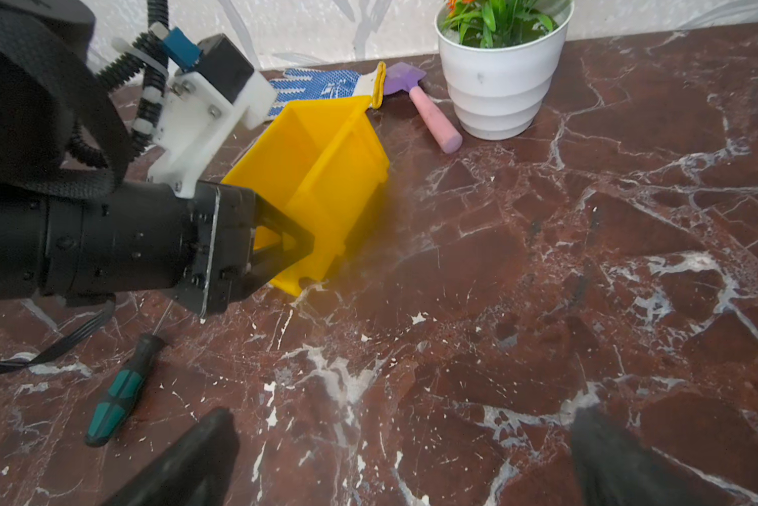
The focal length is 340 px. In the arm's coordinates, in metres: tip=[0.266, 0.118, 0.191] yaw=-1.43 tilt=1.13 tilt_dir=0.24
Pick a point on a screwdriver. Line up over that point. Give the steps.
Screwdriver: at (120, 389)
Going straight down, the gripper lands at: (454, 474)
Error right in the image: about -0.281 m
Error up in the image: about 0.055 m
Image right, in the arm's axes = (cos(yaw), sin(yaw)) = (cos(-1.43), sin(-1.43)) = (0.140, -0.990)
Image up, in the arm's axes = (-sin(yaw), cos(yaw)) = (0.990, 0.140)
Move = error right * image right + error up * image up = -0.281 * (0.140, -0.990) + 0.055 * (0.990, 0.140) = (0.015, 0.286) m
Target = tip + move = (0.266, 0.118) + (0.015, 0.286) = (0.281, 0.404) m
Length of the move = sqrt(0.015^2 + 0.286^2) = 0.286 m
Already lined up (within 0.02 m)? 0.286 >= 0.02, so no
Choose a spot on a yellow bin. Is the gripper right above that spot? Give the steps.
Yellow bin: at (324, 158)
Going straight down, the gripper lands at: (454, 474)
Error right in the image: about -0.090 m
Error up in the image: about 0.211 m
Image right, in the arm's axes = (cos(yaw), sin(yaw)) = (cos(-1.43), sin(-1.43)) = (0.140, -0.990)
Image up, in the arm's axes = (-sin(yaw), cos(yaw)) = (0.990, 0.140)
Move = error right * image right + error up * image up = -0.090 * (0.140, -0.990) + 0.211 * (0.990, 0.140) = (0.196, 0.119) m
Target = tip + move = (0.266, 0.118) + (0.196, 0.119) = (0.462, 0.237) m
Length of the move = sqrt(0.196^2 + 0.119^2) = 0.229 m
Lined up (within 0.02 m)? 0.229 >= 0.02, so no
